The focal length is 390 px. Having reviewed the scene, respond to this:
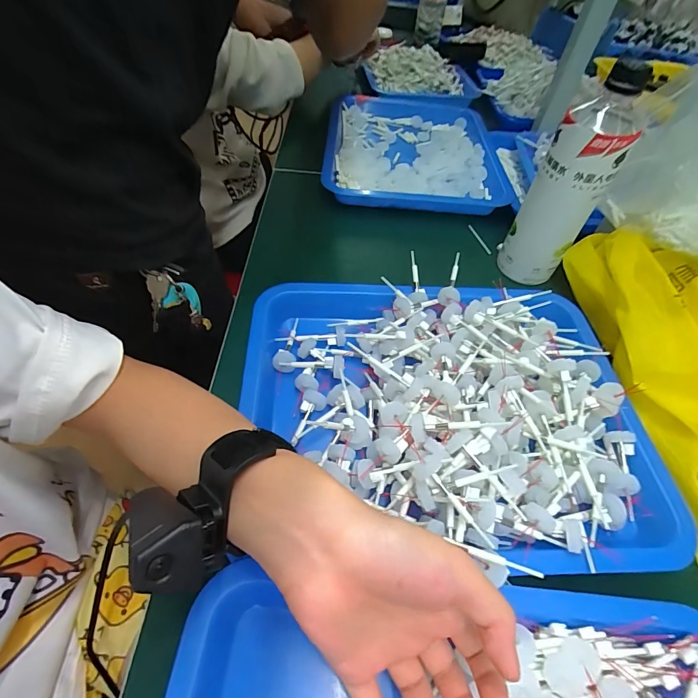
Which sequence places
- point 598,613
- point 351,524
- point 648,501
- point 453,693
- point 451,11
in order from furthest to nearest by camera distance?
point 451,11
point 648,501
point 598,613
point 453,693
point 351,524

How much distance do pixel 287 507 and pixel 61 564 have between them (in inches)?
10.97

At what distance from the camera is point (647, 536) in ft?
0.932

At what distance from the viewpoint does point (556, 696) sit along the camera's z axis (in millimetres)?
225

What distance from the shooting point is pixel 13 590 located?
297mm

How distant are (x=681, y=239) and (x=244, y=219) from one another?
70.4 centimetres

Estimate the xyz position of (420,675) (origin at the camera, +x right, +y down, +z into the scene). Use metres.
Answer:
(0.038, 0.176, 0.211)

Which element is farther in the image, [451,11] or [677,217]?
[451,11]

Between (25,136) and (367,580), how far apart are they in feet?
1.124

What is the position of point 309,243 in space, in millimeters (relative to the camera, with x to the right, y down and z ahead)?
(-54, -144, 534)

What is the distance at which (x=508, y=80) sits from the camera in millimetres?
767

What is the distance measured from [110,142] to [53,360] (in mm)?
158

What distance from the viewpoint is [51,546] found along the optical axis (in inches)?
12.43

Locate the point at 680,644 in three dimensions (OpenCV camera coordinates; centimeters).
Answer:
(19.9, 17.7, 23.5)

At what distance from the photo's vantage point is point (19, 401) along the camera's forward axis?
25.3 cm

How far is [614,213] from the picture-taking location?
17.10 inches

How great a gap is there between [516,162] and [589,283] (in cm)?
33.2

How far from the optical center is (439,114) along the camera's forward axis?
2.375ft

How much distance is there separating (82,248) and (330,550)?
312 millimetres

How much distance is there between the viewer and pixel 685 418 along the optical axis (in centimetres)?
32.2

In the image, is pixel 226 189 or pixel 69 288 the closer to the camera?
pixel 69 288

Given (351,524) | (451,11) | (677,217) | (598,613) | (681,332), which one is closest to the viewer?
(351,524)

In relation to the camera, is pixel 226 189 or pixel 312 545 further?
pixel 226 189
